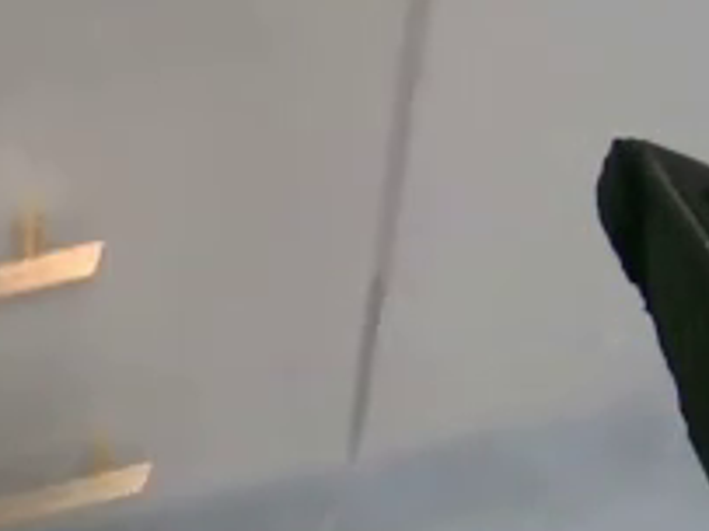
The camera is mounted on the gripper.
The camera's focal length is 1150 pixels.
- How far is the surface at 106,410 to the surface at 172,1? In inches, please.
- Around 10.4 inches, point to point.
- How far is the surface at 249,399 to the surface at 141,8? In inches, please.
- Around 11.2 inches, point to point.
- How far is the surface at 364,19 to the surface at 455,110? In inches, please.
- Around 2.9 inches, point to point.
